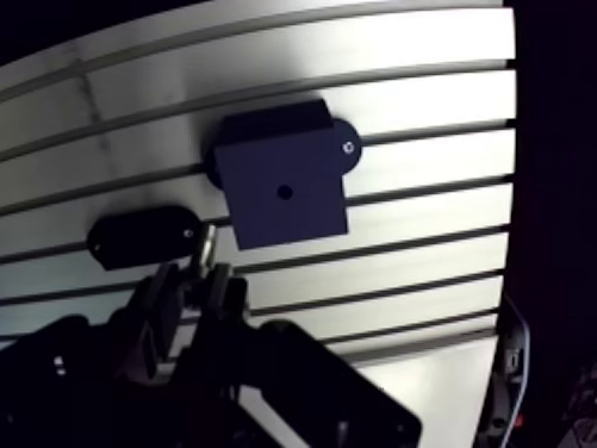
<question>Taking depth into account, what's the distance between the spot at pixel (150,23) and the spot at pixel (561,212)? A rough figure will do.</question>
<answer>162 cm</answer>
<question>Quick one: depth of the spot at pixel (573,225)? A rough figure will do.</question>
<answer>152 cm</answer>
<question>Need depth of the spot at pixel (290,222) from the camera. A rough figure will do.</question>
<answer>30 cm</answer>
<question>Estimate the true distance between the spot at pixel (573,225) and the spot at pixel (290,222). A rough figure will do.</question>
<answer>162 cm</answer>
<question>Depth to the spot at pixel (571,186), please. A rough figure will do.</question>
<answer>144 cm</answer>
